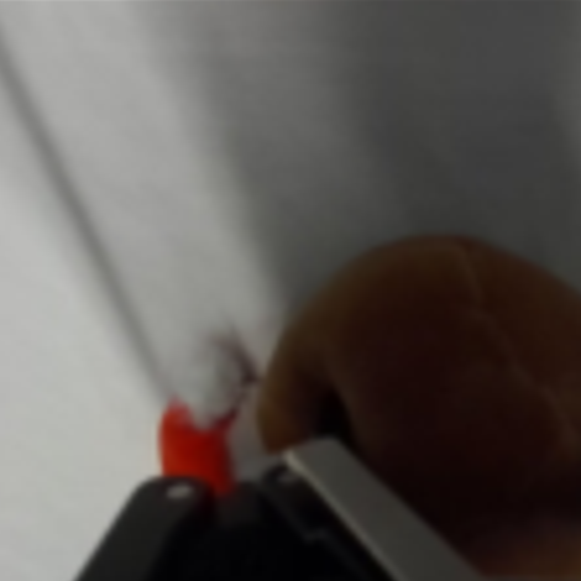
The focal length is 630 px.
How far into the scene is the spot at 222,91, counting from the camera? I'd say 0.172 m.
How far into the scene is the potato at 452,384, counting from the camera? I'd say 0.120 m.
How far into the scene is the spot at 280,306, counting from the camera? I'd say 0.187 m.
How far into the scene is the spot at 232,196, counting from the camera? I'd say 0.180 m.
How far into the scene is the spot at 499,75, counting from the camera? I'd say 0.161 m.
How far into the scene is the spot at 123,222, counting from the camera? I'd say 0.187 m.
